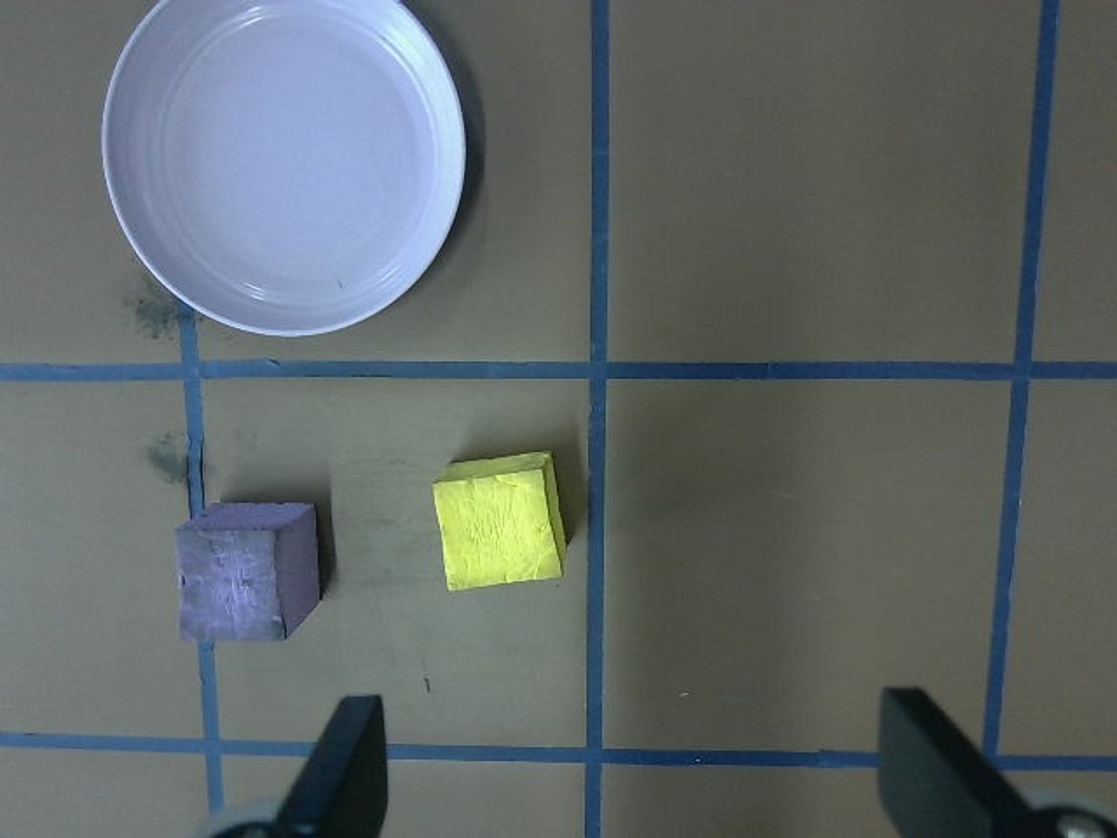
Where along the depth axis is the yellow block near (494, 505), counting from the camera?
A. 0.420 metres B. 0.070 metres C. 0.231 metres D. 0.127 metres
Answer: A. 0.420 metres
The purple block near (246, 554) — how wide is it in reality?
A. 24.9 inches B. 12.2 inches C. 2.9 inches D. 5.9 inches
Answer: C. 2.9 inches
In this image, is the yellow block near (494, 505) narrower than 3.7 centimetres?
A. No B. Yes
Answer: A. No
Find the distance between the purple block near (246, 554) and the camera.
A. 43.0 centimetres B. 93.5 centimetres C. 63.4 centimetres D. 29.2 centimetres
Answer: A. 43.0 centimetres
